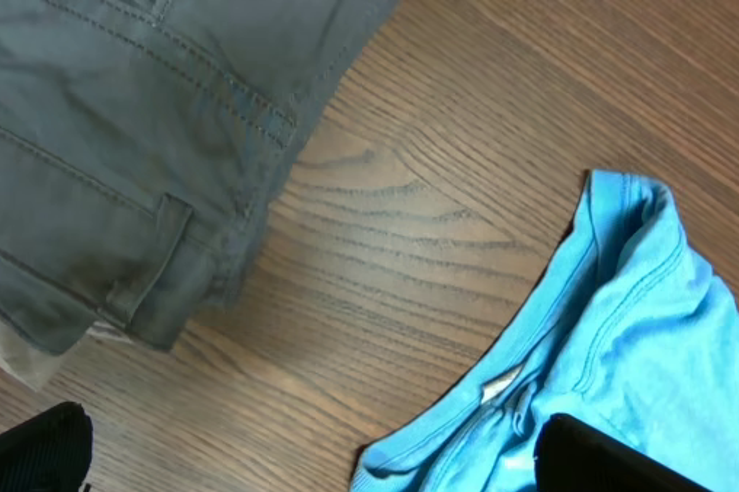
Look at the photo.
The alignment correction needed for the grey trousers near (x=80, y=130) in the gripper's frame is 77 millimeters to the left and 43 millimeters up.
The T-shirt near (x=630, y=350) is located 236 millimeters from the end effector's fingertips.
The gripper's remaining advance to be level with the grey trousers is 87 millimeters.
